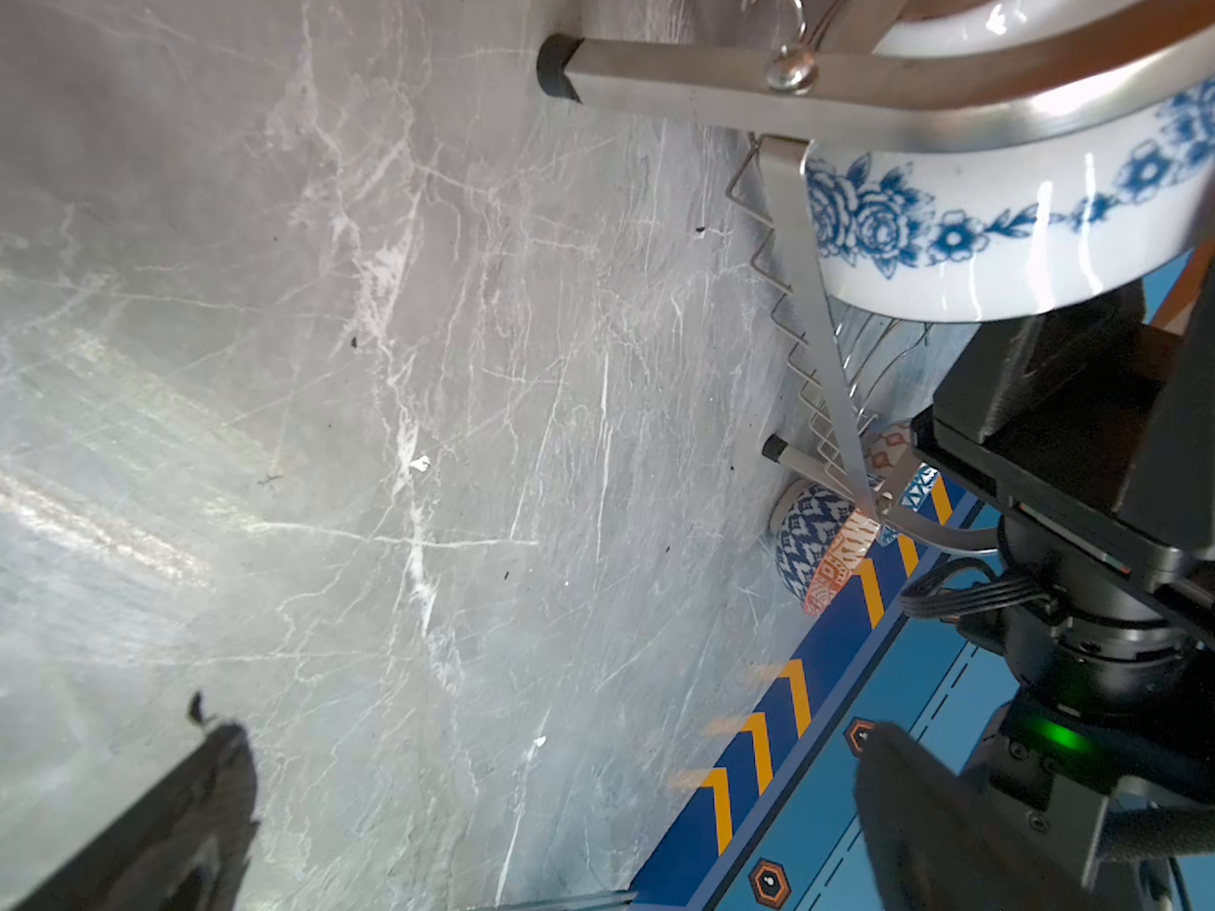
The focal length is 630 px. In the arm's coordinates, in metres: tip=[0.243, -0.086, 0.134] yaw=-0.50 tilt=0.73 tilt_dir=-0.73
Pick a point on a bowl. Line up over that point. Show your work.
Bowl: pixel (1013, 231)
Where the gripper would land: (248, 391)
Offset right in the picture ~ 0.139 m
Offset up in the picture ~ 0.043 m
Picture right, in the arm's axes = (cos(yaw), sin(yaw)) = (cos(-0.50), sin(-0.50)) = (0.878, -0.479)
Picture up, in the arm's axes = (-sin(yaw), cos(yaw)) = (0.479, 0.878)
Move = offset right * picture right + offset up * picture up = 0.139 * (0.878, -0.479) + 0.043 * (0.479, 0.878) = (0.143, -0.029) m
Goal = tip + move = (0.243, -0.086) + (0.143, -0.029) = (0.386, -0.115) m
Length of the move = sqrt(0.143**2 + (-0.029)**2) = 0.146 m
Lined up already (within 0.02 m)? 0.146 >= 0.02, so no
